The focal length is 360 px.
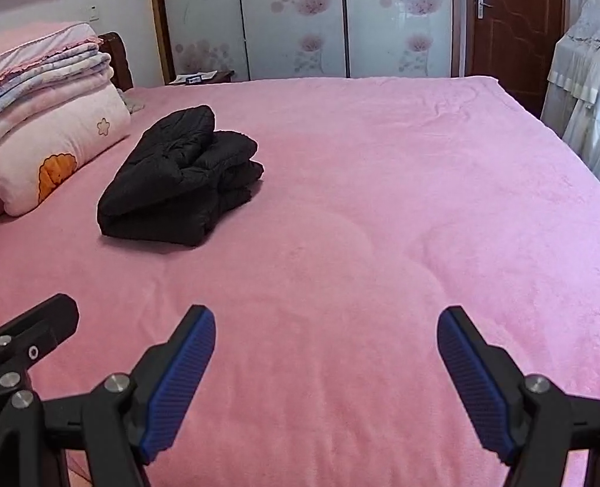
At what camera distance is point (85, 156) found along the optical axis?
3.303 ft

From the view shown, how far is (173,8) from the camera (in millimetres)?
2100

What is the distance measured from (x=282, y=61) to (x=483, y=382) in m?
2.465

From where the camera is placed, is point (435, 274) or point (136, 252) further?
point (136, 252)

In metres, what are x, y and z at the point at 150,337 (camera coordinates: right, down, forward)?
(-0.211, 0.135, 0.470)

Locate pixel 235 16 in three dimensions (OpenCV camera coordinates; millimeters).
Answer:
(-466, -1521, 2065)

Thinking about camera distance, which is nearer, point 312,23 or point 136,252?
point 136,252

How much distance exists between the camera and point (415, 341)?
0.420 m

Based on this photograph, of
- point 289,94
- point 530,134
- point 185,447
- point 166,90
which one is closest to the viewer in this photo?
point 185,447

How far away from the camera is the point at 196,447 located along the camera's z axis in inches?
13.48

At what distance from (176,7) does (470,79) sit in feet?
6.788

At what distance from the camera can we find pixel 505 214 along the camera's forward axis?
1.926 feet

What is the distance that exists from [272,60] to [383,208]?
6.466 feet

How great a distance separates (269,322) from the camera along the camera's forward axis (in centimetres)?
47.6

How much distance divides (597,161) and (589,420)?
1.573 m

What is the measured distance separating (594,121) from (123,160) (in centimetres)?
178.8

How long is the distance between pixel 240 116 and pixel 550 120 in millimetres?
1660

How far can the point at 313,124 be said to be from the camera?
105.5cm

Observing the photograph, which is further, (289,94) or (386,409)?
(289,94)

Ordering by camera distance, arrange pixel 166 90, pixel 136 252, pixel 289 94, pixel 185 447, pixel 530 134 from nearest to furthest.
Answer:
pixel 185 447 → pixel 136 252 → pixel 530 134 → pixel 289 94 → pixel 166 90

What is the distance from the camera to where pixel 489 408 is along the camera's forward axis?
3.14 inches

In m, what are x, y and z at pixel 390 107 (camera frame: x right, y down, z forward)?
(0.304, -0.462, 1.137)

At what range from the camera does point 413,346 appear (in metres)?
0.414
